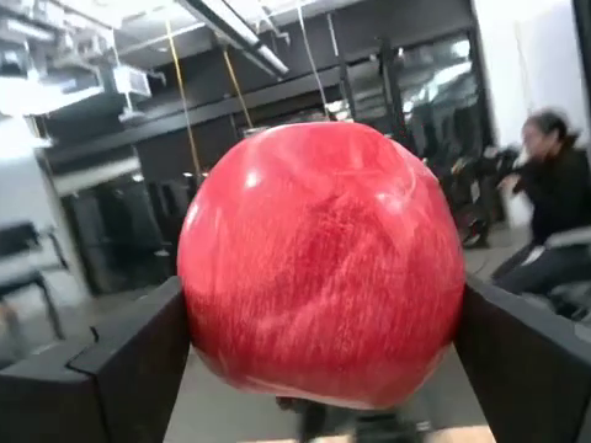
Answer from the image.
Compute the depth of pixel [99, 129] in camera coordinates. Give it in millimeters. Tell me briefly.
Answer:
Along the camera's viewing axis, pixel [99, 129] is 4582 millimeters out.
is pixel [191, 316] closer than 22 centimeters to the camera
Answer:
yes
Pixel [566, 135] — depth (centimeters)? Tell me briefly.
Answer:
The estimated depth of pixel [566, 135] from the camera is 225.5 centimeters.
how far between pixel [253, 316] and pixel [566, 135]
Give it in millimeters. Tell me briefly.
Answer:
The distance separating pixel [253, 316] and pixel [566, 135] is roughly 2686 millimeters.
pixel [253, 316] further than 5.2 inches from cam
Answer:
no
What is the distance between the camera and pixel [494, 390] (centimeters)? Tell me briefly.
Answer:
Along the camera's viewing axis, pixel [494, 390] is 8.7 centimeters out.
